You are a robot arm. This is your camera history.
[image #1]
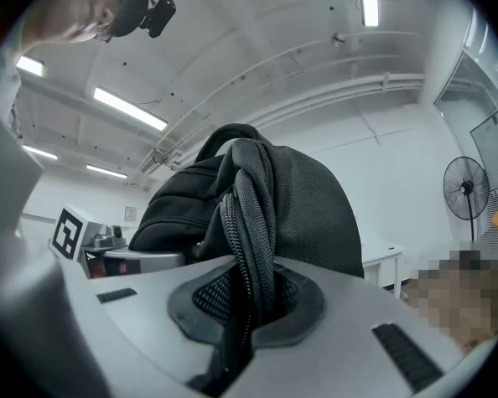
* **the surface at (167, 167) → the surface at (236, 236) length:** 12 feet.
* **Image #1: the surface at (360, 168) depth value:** 4 feet.
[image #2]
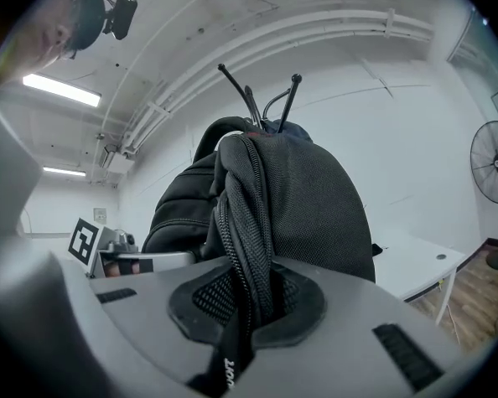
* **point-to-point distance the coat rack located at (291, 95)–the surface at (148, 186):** 10 feet.
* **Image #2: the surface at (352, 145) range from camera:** 3 feet.
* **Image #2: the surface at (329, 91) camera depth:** 3 feet.
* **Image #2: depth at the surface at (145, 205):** 7 feet.
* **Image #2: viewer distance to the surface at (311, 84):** 3 feet.
